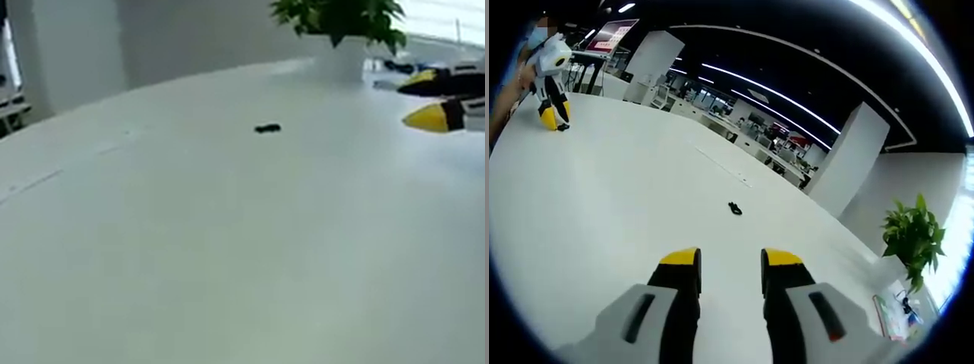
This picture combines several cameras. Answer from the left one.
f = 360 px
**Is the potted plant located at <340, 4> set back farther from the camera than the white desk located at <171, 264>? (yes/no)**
Yes

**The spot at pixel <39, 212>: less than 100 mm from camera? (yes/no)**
No

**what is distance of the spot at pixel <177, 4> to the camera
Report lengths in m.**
Roughly 2.793 m

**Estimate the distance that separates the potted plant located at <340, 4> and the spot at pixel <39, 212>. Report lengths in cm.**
Roughly 83.5 cm

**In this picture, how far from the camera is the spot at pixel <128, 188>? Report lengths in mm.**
Roughly 332 mm

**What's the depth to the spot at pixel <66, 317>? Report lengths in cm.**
Roughly 17.3 cm

